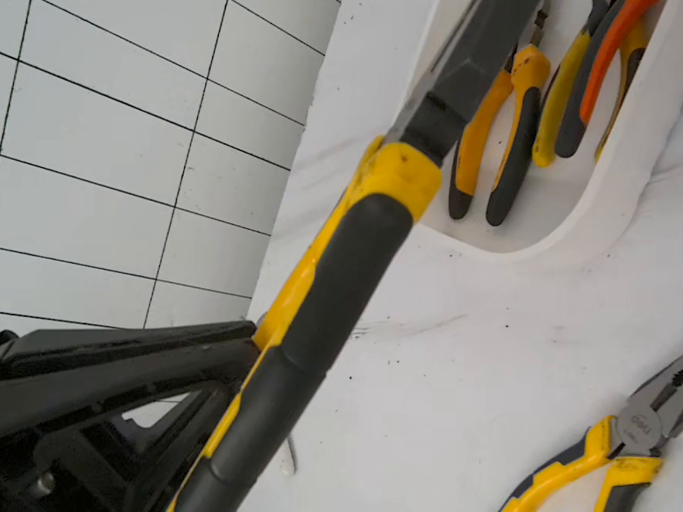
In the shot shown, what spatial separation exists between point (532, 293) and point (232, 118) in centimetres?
42.8

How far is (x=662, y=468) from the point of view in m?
0.243

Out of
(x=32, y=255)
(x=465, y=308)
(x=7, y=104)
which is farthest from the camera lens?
(x=32, y=255)

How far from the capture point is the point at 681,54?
25.9 centimetres

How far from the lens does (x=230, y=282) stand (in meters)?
0.672

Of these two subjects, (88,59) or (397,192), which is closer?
(397,192)

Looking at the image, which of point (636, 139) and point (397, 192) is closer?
point (397, 192)

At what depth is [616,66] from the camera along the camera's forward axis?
31.7 cm

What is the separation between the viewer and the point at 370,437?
41.2 cm

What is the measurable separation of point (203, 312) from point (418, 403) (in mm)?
366

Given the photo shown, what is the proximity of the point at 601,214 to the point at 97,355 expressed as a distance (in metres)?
0.230

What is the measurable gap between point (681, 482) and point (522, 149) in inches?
7.84

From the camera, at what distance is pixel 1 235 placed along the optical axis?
52.8 cm

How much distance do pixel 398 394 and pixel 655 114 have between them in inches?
9.60

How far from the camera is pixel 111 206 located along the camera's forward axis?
0.577 metres

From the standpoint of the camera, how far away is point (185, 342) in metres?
0.155

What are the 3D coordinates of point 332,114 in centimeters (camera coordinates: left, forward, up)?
(0.9, 56.5, 13.6)

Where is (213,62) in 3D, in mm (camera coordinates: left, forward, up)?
(141, 605, 197)

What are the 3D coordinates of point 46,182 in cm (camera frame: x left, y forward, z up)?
(29.4, 54.0, 6.6)

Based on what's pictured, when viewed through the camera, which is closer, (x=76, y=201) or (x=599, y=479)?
(x=599, y=479)

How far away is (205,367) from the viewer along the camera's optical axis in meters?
0.157

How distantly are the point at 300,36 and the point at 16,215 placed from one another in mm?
363

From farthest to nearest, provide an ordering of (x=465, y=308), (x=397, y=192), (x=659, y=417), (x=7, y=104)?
(x=7, y=104), (x=465, y=308), (x=659, y=417), (x=397, y=192)
